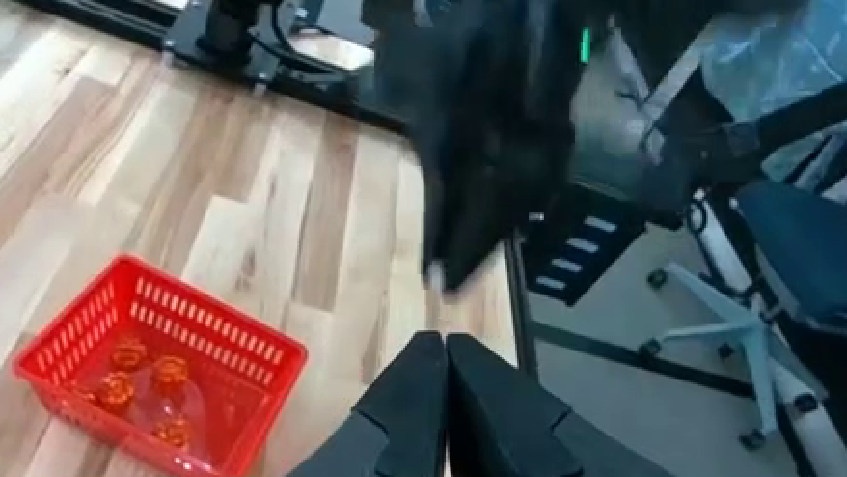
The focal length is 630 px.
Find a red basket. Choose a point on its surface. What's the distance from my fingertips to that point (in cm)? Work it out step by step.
Where the fingertips would meet: at (451, 365), depth: about 11.0 cm
Red basket: at (134, 306), depth: about 46.0 cm
Forward = object depth - fingertip depth = 46.0 - 11.0 = 35.0 cm
Right of the fingertips: about -20.2 cm
Down from the fingertips: about 1.8 cm
Distance = sqrt(forward^2 + right^2 + down^2) = sqrt(35.0^2 + (-20.2)^2 + 1.8^2) = 40.5 cm
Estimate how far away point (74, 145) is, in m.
0.568
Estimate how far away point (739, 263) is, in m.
2.462
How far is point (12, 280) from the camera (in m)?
0.457
